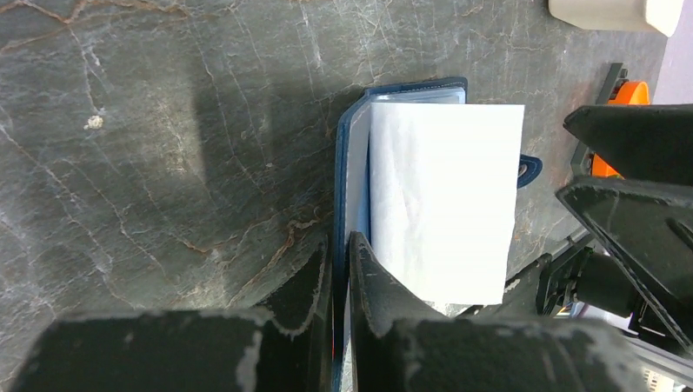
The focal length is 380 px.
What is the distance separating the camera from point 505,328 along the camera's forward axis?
0.033 m

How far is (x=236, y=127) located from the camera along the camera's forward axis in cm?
13.3

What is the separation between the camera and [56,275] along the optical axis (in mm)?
107

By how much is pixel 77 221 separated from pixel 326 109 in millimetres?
96

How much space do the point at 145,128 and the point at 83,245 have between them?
0.127 feet

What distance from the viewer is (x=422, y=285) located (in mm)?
180

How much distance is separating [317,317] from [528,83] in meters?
0.268

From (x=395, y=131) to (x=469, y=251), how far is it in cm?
6.4

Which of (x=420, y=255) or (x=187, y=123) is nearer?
(x=187, y=123)

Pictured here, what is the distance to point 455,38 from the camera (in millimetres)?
204

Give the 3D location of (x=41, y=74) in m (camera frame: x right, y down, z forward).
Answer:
(-0.077, -0.031, 0.095)

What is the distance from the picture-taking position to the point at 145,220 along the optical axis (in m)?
0.119

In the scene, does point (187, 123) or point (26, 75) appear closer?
point (26, 75)

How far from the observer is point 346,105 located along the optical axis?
0.537ft

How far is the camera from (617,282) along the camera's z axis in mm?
401

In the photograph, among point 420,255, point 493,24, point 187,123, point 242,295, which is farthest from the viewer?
point 493,24

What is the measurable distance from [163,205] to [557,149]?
342mm

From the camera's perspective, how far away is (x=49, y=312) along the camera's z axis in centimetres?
10.7

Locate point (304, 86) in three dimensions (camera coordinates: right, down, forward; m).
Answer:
(-0.016, -0.043, 0.148)

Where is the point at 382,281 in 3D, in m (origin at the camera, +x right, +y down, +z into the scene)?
(0.009, 0.022, 0.096)

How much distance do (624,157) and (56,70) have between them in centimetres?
23.6

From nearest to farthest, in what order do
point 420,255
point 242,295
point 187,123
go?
point 187,123
point 242,295
point 420,255

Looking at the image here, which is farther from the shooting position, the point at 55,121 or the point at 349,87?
the point at 349,87
